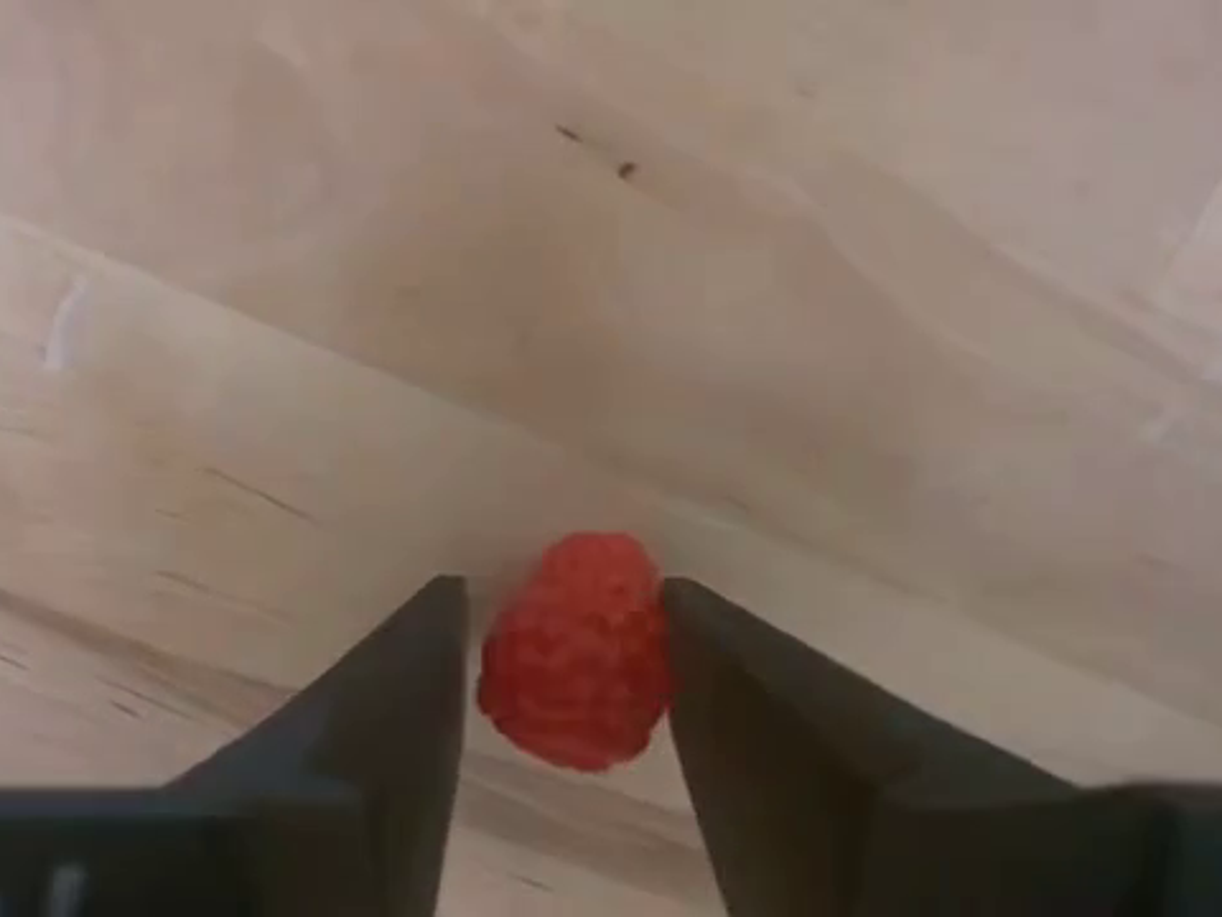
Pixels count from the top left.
| the red strawberry at pixel <579, 666> grasp width | 2.2 cm |
| distance camera to the red strawberry at pixel <579, 666> | 9.6 cm |
